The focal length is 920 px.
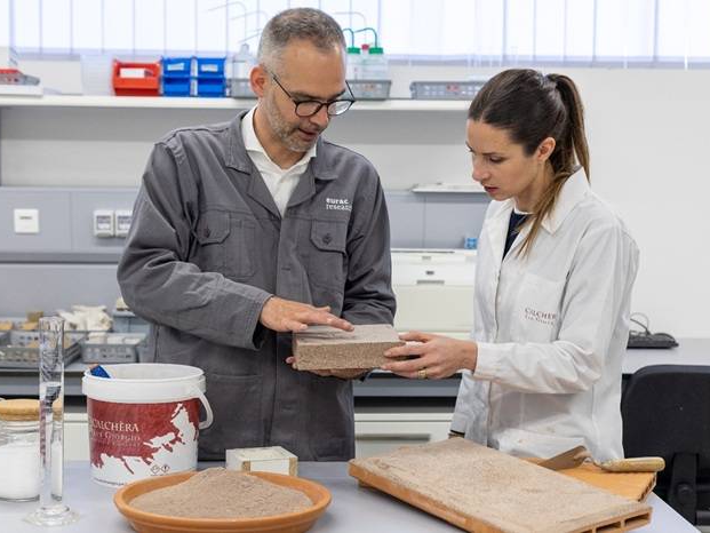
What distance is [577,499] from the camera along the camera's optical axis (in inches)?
51.6

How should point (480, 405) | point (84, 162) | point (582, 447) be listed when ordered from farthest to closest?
1. point (84, 162)
2. point (480, 405)
3. point (582, 447)

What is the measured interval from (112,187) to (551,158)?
6.71ft

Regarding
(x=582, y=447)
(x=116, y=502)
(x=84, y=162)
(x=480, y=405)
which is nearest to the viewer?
(x=116, y=502)

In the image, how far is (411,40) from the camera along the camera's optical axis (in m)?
3.45

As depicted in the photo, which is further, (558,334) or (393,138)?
(393,138)

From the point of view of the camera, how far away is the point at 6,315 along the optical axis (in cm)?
330

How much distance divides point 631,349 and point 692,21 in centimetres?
129

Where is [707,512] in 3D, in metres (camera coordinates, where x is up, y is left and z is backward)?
(-0.74, -1.05, -2.73)

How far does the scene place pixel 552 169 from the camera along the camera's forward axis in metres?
1.80

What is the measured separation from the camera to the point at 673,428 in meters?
2.54

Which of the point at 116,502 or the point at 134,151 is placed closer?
the point at 116,502

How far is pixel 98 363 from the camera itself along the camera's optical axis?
109 inches

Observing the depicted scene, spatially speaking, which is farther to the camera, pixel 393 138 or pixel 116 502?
pixel 393 138

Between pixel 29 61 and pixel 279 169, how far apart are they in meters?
1.91

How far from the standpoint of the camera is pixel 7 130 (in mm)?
3371

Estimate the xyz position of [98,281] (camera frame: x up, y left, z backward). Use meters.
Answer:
(-0.06, 0.92, -3.30)

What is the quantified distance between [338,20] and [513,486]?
7.87 feet

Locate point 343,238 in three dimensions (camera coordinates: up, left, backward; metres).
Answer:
(0.06, 0.02, -1.88)

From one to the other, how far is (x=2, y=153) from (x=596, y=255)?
2.48m

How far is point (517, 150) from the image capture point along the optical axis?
1710 millimetres

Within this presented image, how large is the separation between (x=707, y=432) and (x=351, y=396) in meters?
1.17

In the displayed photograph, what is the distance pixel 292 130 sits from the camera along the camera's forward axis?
1786 millimetres
